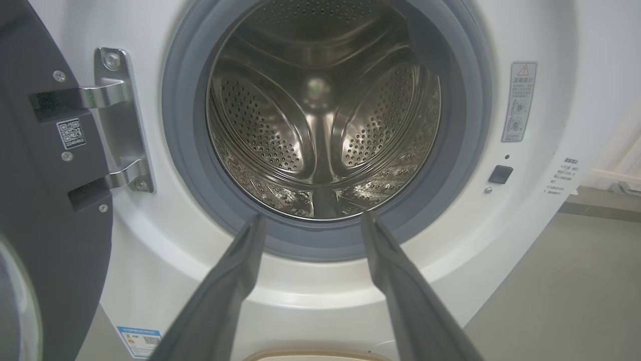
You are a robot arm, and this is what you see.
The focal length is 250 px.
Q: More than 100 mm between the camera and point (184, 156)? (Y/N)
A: Y.
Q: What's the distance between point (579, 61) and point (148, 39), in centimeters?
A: 35.7 cm.
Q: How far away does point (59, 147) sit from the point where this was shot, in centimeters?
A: 16.4 cm.
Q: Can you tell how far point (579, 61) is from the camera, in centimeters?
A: 19.6 cm.
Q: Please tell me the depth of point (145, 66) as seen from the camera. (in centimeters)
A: 20.0 cm.
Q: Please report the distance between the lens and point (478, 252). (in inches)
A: 12.3 in.
